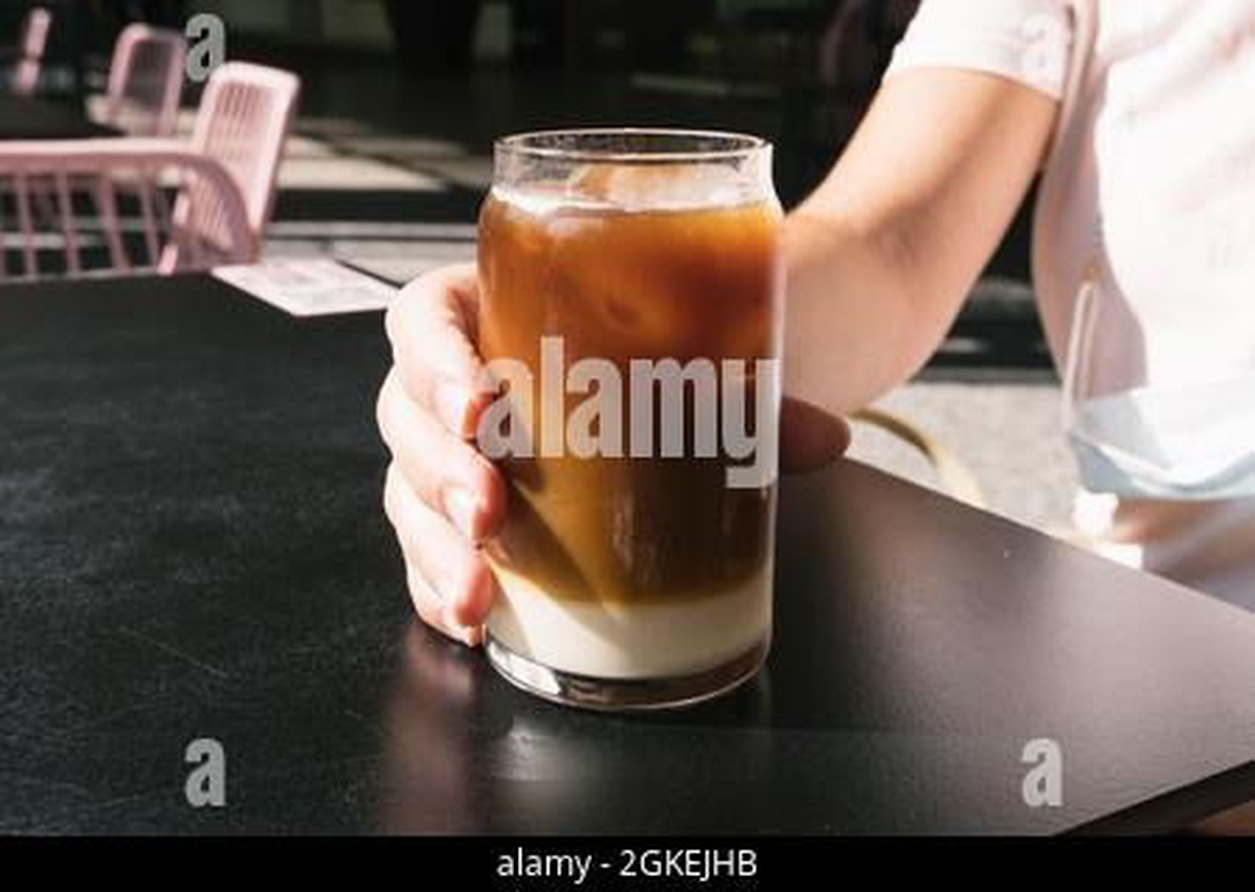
> How far off is the glass of iced coffee at [634, 411] from whoever took this picture? Round it.
57 centimeters
> Depth-wise, pixel [177, 439] or pixel [372, 623]: which comes first?
pixel [372, 623]
> Need depth of pixel [238, 514] from the camera. Round it.
71 centimeters
> Give the 3D distance separating pixel [946, 542] and the glass of iced coffee at [634, 411]. Round it.
17 centimeters
